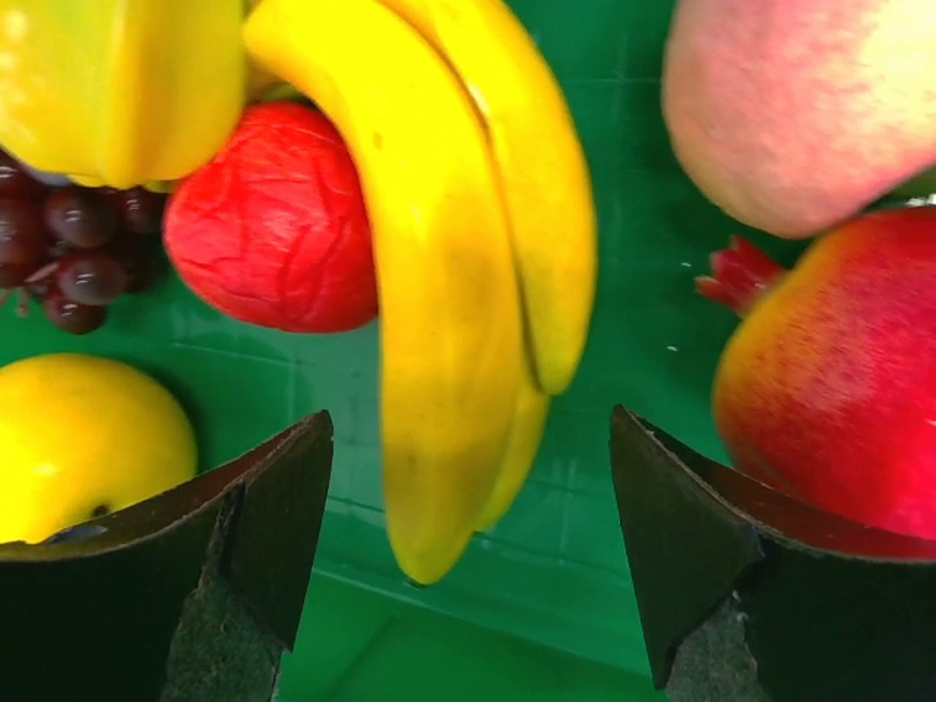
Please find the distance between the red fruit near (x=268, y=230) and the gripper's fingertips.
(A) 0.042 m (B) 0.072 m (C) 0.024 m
B
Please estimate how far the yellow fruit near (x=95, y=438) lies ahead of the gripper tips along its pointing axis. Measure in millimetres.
18 mm.
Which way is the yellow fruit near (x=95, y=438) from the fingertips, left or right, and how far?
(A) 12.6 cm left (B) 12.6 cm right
A
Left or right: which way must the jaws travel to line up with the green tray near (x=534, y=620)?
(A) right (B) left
A
